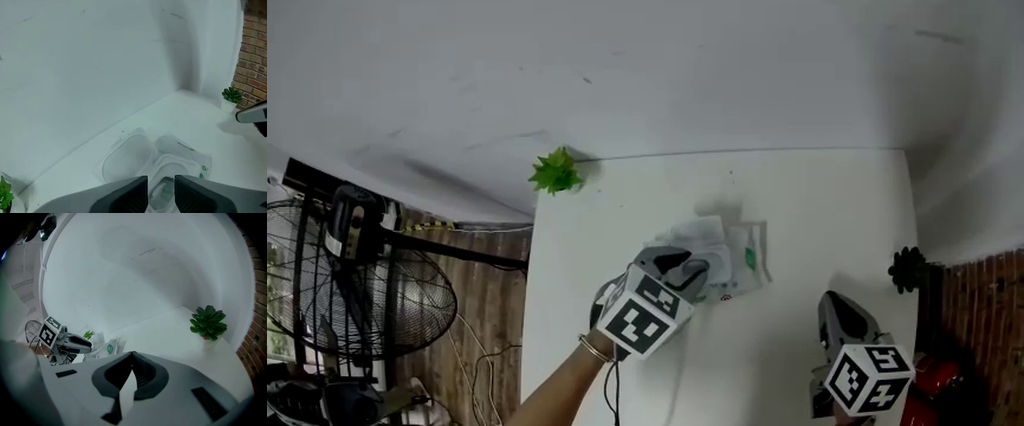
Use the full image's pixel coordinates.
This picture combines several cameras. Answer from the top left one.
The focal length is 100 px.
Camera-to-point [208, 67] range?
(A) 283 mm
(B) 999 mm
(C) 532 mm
(C) 532 mm
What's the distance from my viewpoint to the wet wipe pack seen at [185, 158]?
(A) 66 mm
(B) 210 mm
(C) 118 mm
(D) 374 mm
(C) 118 mm
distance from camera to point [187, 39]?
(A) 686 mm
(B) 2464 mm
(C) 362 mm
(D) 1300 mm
(C) 362 mm
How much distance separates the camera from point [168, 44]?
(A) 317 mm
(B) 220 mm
(A) 317 mm
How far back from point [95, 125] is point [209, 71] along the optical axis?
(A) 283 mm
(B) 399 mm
(A) 283 mm
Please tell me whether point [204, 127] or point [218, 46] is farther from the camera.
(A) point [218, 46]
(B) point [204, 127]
(A) point [218, 46]
